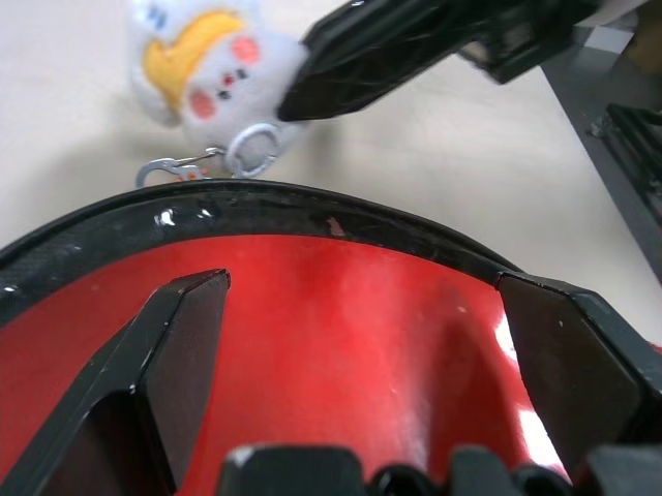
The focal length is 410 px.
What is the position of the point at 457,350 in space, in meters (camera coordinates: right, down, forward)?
(0.033, 0.026, 0.106)

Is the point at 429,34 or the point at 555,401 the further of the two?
the point at 429,34

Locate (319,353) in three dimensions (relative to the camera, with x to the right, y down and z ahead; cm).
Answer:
(-0.3, 2.6, 10.4)

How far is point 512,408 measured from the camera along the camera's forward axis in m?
0.10

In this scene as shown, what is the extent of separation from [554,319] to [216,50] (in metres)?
0.12

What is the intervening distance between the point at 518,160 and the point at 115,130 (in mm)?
199

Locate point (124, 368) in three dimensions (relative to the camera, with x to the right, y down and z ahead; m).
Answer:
(-0.031, 0.018, 0.061)

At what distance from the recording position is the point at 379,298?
11.4cm

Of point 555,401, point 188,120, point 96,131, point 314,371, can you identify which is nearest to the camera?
point 555,401

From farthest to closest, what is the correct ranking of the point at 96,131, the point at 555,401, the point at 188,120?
the point at 96,131, the point at 188,120, the point at 555,401

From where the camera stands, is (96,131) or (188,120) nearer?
(188,120)

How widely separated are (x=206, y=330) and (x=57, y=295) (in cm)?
5.3

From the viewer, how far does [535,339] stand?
88mm

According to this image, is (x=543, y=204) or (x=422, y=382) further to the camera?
(x=543, y=204)

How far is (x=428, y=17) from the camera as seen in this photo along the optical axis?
0.371 ft

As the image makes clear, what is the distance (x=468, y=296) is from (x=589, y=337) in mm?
47

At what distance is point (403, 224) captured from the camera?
13.1 centimetres

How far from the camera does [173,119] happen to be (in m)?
0.14

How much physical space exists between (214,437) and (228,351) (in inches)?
0.80

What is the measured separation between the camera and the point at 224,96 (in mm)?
128

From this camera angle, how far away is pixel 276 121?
0.451ft

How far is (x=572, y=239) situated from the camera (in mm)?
184

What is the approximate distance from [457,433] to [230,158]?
0.11 m
